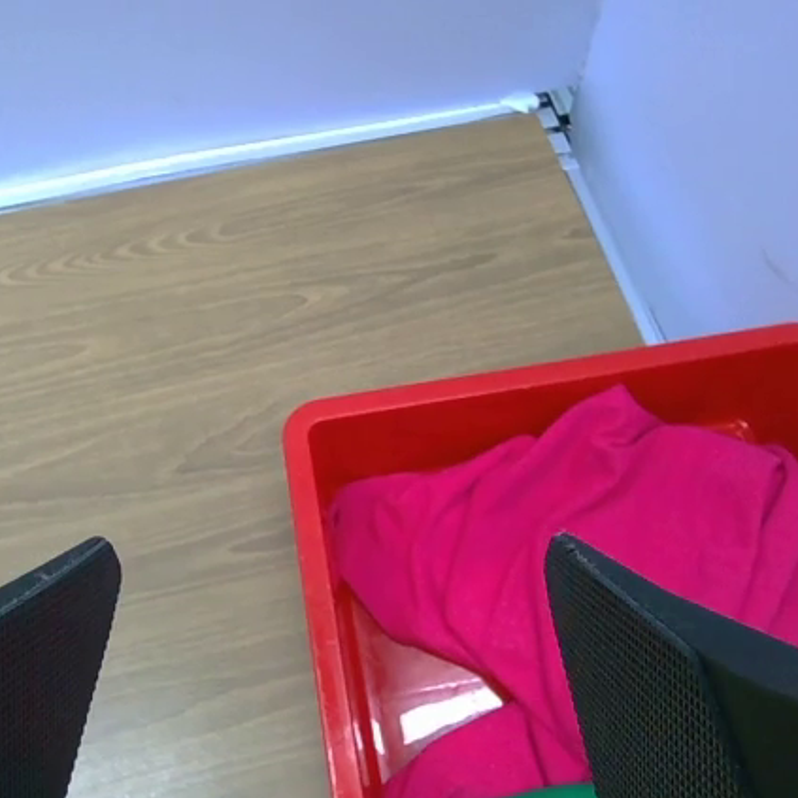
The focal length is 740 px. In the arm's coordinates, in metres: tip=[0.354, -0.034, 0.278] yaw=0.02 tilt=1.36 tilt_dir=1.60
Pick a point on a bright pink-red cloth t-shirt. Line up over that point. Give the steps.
Bright pink-red cloth t-shirt: pixel (721, 519)
Spot straight below the gripper: (370, 732)
Gap right in the image ≈ 0.177 m
Gap up in the image ≈ 0.088 m
Image right, in the arm's axes = (cos(yaw), sin(yaw)) = (cos(0.02), sin(0.02)) = (1.000, 0.020)
Image up, in the arm's axes = (-sin(yaw), cos(yaw)) = (-0.020, 1.000)
Move = gap right × image right + gap up × image up = 0.177 × (1.000, 0.020) + 0.088 × (-0.020, 1.000) = (0.175, 0.092) m
Target = tip + move = (0.354, -0.034) + (0.175, 0.092) = (0.529, 0.058) m
Length of the move = √(0.175² + 0.092²) = 0.198 m
Lined up already (within 0.02 m)? 0.198 ≥ 0.02, so no
